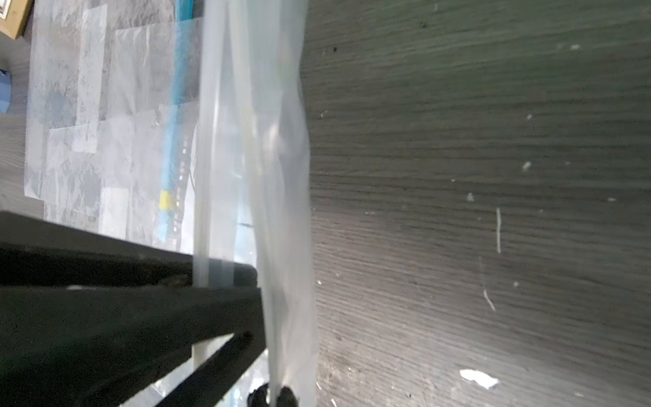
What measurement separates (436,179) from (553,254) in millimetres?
48

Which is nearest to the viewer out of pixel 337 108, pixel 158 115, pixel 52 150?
pixel 337 108

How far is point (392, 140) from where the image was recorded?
0.16 m

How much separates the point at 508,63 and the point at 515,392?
118mm

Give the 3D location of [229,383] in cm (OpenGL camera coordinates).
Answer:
(-3.1, -5.3, -9.9)

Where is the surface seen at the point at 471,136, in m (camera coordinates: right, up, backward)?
(0.058, 0.025, -0.147)

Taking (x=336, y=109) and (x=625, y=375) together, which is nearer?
(x=625, y=375)

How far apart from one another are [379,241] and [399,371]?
5.7cm

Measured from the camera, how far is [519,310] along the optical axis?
0.449 ft

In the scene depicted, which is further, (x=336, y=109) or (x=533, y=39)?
(x=336, y=109)

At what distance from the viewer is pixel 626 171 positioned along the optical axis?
0.12 m

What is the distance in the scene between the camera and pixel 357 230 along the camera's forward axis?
0.17 metres

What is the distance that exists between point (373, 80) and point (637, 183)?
102 mm

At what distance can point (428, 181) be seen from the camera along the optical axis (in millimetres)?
155

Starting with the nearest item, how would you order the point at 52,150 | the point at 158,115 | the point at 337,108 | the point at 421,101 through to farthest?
the point at 421,101 < the point at 337,108 < the point at 158,115 < the point at 52,150

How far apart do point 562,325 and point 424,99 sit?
0.10 meters

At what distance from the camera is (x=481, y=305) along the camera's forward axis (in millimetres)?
143

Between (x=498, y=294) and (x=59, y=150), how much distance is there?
447 millimetres

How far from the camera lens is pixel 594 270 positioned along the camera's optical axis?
127 millimetres

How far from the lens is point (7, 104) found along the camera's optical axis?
44.9cm

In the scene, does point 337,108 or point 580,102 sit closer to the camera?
point 580,102

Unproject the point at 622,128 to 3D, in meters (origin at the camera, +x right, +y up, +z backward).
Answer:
(0.096, 0.023, -0.126)

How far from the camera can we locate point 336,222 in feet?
0.58
